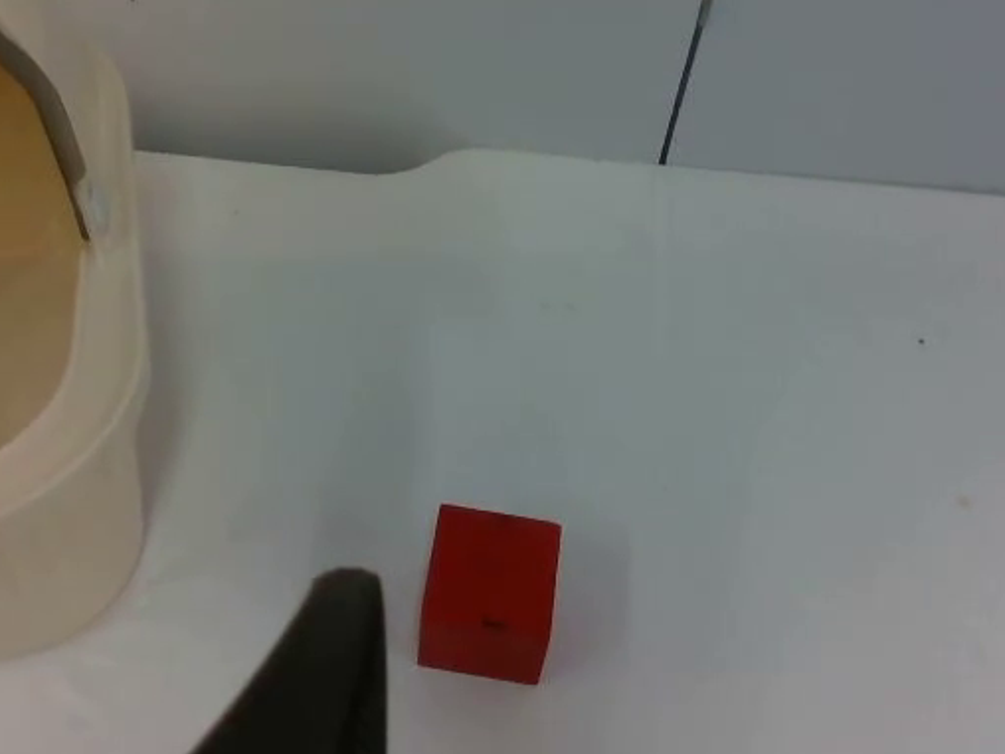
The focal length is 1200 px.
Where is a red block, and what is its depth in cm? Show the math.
Pixel: (491, 592)
Endpoints: (476, 676), (504, 514)
Size in the image = √((504 − 476)² + (676 − 514)²) = 164 px
Actual size ≈ 6.7 cm
Distance from the camera = focal length × actual size / size in the image = 1200 × 6.7 / 164 = 49.0 cm
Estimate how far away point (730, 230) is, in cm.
66.3
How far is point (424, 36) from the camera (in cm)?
63.0
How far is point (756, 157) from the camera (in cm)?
68.0
